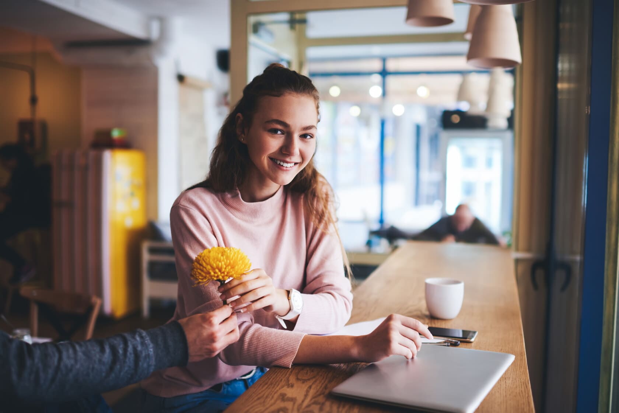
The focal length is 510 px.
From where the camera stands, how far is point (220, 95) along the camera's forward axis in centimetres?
648

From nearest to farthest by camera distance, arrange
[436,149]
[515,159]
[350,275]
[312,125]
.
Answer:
[312,125] → [350,275] → [515,159] → [436,149]

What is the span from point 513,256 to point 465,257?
0.45m

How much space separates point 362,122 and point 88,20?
16.9ft

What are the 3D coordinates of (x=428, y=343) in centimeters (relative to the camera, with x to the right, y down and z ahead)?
(27, 31, 116)

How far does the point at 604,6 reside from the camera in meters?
1.55

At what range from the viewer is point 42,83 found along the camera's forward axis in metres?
6.12

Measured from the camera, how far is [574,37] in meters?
2.06

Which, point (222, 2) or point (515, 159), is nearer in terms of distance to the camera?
point (515, 159)

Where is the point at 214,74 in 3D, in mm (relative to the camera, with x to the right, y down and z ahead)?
(-1180, -1636, 6355)

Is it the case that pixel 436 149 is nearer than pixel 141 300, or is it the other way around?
pixel 141 300

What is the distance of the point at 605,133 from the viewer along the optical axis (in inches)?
61.9

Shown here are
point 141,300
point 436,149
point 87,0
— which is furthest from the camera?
point 436,149

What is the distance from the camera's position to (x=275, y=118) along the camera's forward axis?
131 centimetres

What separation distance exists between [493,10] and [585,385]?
133 centimetres

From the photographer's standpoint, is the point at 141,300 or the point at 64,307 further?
the point at 141,300

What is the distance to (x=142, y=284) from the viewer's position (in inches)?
205

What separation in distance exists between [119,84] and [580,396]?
5113 mm

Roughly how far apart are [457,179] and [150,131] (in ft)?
12.1

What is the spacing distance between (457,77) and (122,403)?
5.62 metres

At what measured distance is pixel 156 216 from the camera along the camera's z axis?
17.8 feet

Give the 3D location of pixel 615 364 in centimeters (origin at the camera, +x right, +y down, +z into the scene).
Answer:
(93, 48, 156)

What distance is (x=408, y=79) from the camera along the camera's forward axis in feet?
23.1
